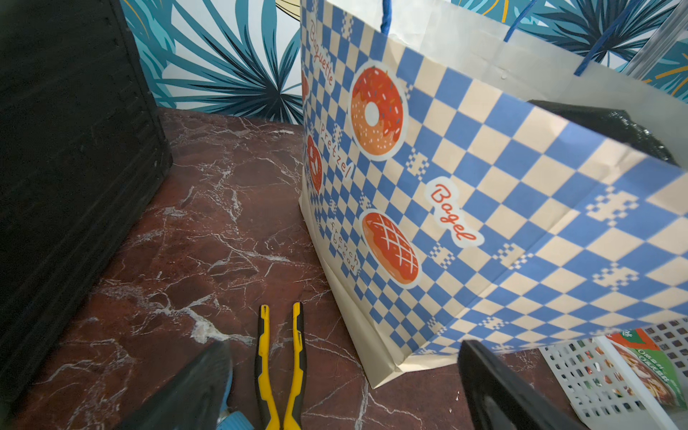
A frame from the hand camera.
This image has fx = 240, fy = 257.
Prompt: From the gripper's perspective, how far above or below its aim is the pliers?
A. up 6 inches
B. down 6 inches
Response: B

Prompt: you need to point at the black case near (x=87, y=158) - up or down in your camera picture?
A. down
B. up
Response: B

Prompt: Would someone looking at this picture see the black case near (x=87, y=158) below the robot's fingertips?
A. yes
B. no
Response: B

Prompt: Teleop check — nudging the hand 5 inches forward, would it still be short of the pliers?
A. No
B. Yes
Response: A

